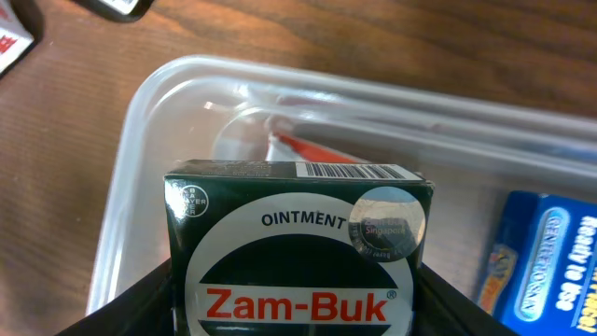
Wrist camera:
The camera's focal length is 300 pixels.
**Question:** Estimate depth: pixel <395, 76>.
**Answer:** Around 15.6 cm.

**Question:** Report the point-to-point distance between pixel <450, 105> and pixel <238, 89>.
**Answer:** Roughly 11.3 cm.

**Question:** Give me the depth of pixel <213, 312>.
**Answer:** It's about 7.4 cm away.

